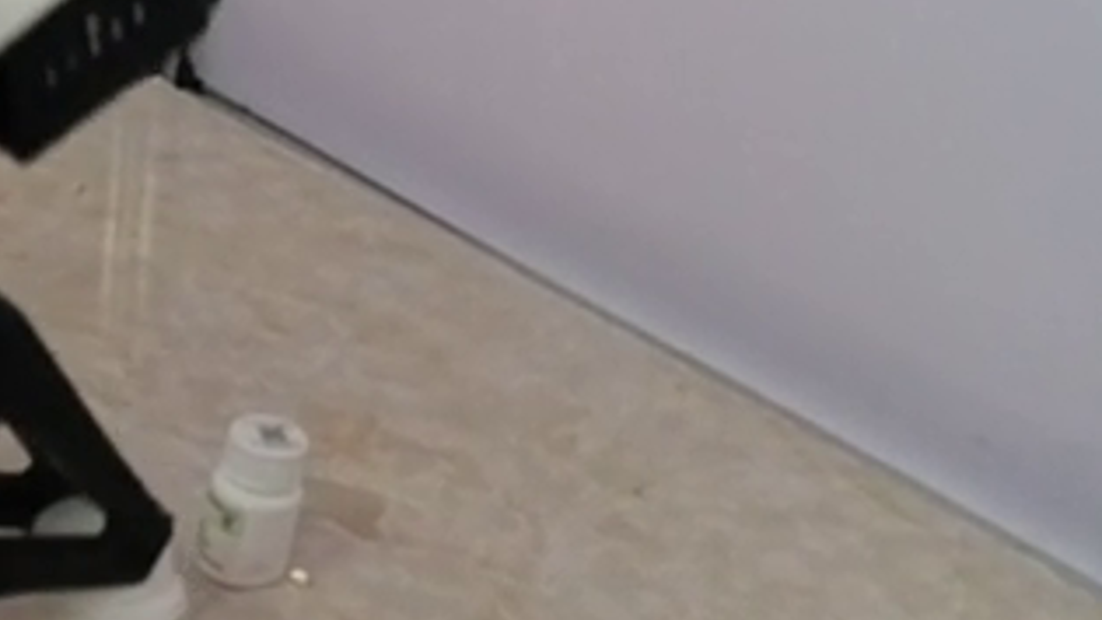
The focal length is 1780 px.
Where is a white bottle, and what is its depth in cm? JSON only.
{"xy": [246, 544], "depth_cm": 55.8}
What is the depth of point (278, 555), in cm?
56.7
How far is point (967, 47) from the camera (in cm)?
63.8
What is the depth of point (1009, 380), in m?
0.665
